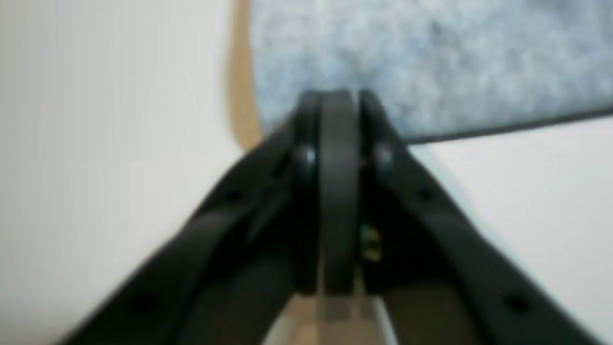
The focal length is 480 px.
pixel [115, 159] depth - 6.5 inches
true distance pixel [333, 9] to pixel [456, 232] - 3.1 inches
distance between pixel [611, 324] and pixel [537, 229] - 0.9 inches
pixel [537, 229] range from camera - 4.2 inches
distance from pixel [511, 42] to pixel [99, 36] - 5.6 inches
